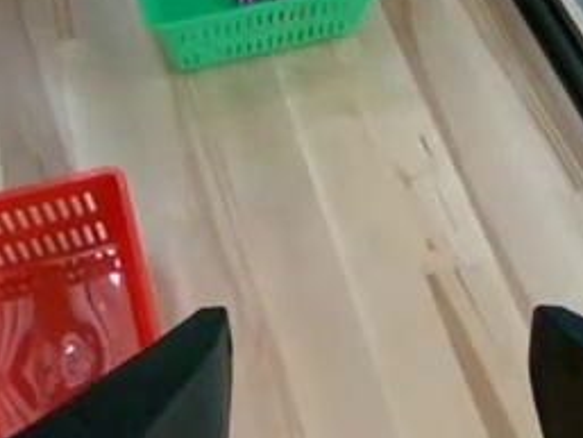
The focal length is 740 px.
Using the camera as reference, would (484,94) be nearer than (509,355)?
No

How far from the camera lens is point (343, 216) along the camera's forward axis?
1.425 ft

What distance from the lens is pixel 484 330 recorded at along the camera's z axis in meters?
0.400

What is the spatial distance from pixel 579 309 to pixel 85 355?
0.891 ft

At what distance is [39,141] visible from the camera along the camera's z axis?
0.458 metres

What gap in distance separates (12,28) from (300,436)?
33.4 cm

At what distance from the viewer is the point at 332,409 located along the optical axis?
37.9 centimetres

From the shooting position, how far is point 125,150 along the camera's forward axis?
1.493 ft

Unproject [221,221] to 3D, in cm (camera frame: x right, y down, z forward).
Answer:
(-4.0, 0.1, 43.2)

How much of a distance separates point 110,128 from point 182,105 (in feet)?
0.156

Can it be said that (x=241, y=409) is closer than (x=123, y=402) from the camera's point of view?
No

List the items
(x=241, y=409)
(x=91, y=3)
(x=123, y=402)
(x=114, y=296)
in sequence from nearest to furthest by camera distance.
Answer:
(x=123, y=402) → (x=241, y=409) → (x=114, y=296) → (x=91, y=3)

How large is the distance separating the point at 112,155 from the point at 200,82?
7.6cm

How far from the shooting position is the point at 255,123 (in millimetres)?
466

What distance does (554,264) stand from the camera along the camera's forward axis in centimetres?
42.0

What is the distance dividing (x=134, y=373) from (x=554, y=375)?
0.053m

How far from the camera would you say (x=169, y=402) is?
7.6cm

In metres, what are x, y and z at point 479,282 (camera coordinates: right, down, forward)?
(0.108, 0.036, 0.414)

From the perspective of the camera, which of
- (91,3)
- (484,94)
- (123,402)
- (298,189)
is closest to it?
(123,402)

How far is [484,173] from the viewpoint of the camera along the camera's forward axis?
1.473 feet

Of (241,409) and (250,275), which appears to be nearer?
(241,409)

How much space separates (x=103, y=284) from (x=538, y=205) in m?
0.259

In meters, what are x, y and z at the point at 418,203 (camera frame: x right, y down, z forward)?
(0.077, -0.010, 0.439)
